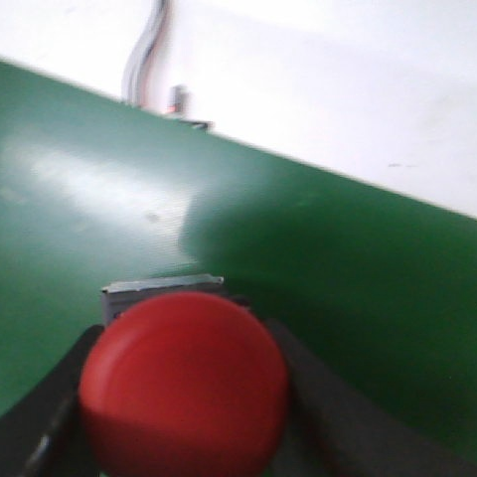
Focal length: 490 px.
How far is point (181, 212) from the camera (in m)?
0.193
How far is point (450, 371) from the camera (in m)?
0.182
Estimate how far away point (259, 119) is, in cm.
25.8
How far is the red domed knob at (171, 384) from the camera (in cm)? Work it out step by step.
True span ~ 3.6 cm
Edge pixels: (80, 384), (286, 384)
Span in pixels = 286 - 80 = 206 px
Depth = focal length * true span / span in pixels = 490 * 3.6 / 206 = 8.6 cm
